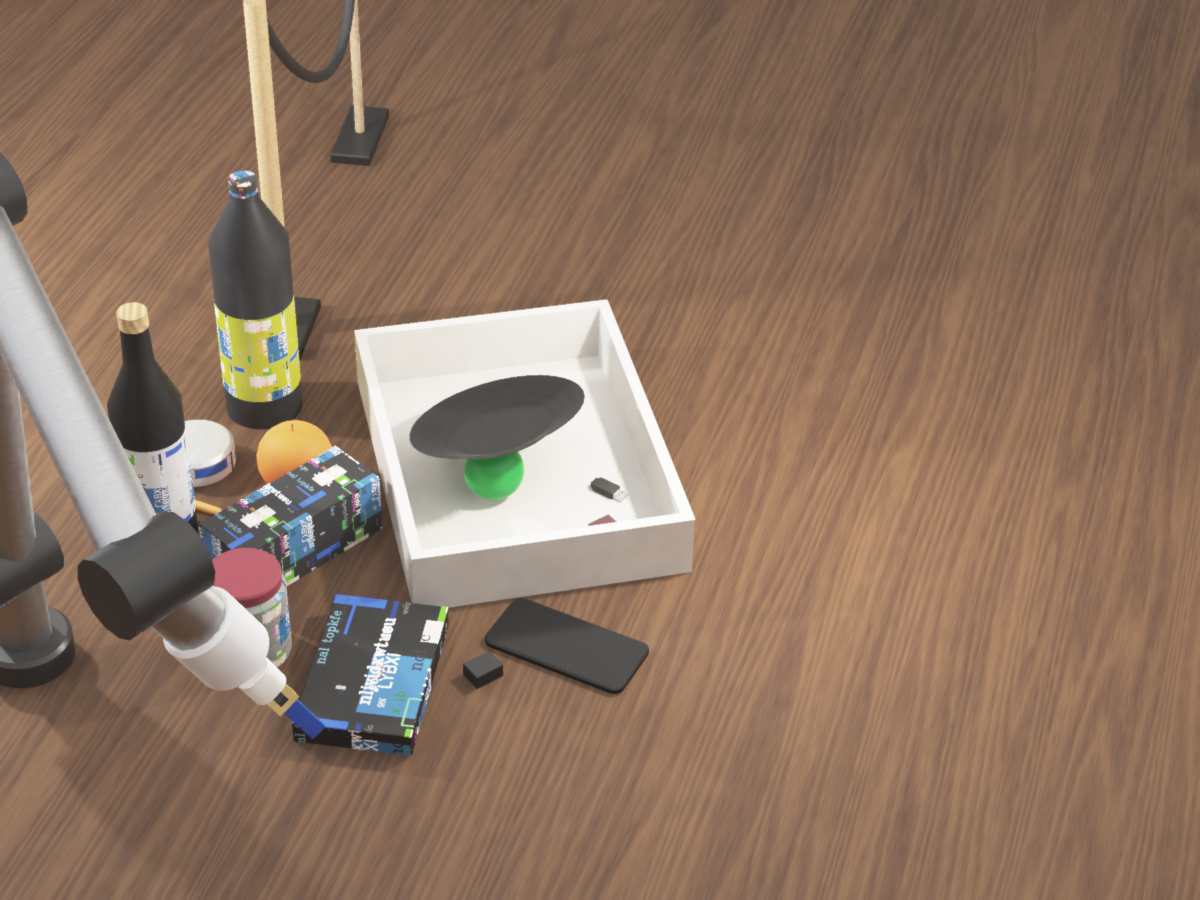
Would you mind estimating how wide the bottle at (255, 309) is?
a. 4 centimetres
b. 18 centimetres
c. 9 centimetres
c.
